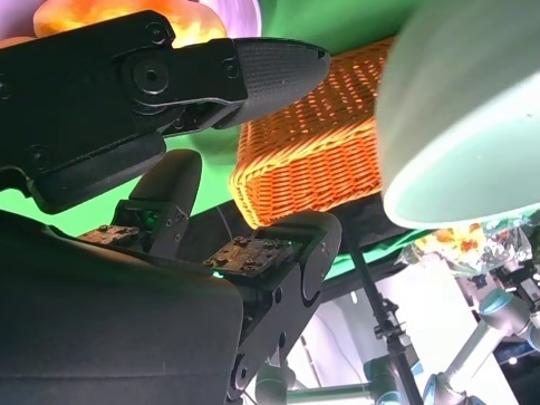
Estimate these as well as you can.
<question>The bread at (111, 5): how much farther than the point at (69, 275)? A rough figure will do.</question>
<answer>148 mm.</answer>
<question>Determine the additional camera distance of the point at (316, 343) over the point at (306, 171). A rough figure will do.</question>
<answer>1336 mm.</answer>
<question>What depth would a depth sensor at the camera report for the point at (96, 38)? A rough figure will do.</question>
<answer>73 mm.</answer>
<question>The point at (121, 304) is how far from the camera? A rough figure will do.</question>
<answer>60 mm.</answer>
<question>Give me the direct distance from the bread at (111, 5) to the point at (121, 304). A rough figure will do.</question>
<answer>191 mm.</answer>
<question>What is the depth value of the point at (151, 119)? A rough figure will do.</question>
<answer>79 mm.</answer>
